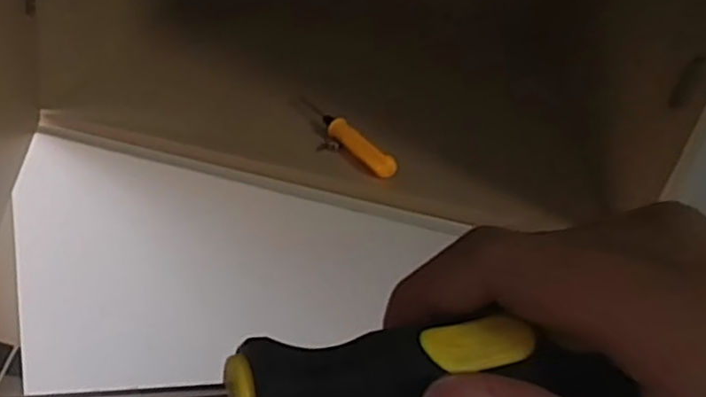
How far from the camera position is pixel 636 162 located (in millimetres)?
455

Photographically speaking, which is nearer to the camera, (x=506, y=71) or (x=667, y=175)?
(x=667, y=175)

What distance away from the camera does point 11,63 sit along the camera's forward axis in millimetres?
431

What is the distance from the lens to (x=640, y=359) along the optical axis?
15.0cm

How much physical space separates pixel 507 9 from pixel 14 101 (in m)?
0.43

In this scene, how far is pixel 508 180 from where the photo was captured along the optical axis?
0.62 m

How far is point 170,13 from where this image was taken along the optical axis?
68.4 centimetres

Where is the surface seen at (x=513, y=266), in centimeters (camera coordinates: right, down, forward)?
(3.2, 1.4, 15.4)

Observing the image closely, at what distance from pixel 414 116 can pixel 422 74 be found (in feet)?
0.14

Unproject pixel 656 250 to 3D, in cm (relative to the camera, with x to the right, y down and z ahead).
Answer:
(6.1, 1.0, 15.7)

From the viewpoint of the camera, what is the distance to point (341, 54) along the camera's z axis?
82.9cm

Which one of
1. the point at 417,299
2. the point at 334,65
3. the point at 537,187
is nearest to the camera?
the point at 417,299

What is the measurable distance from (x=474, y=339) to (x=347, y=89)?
683 mm

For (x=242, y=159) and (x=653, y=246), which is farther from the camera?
(x=242, y=159)

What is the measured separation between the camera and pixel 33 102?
451 mm

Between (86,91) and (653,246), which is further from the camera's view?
(86,91)

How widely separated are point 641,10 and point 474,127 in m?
0.21

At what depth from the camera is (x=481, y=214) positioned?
0.46 meters

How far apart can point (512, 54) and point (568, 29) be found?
7.1 centimetres

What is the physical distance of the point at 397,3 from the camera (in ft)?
2.51

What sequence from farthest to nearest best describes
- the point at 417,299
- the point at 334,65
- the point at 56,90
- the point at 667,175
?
1. the point at 334,65
2. the point at 56,90
3. the point at 667,175
4. the point at 417,299

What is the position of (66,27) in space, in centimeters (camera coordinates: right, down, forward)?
(-22.5, -13.6, 49.8)

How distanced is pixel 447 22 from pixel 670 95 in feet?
1.08
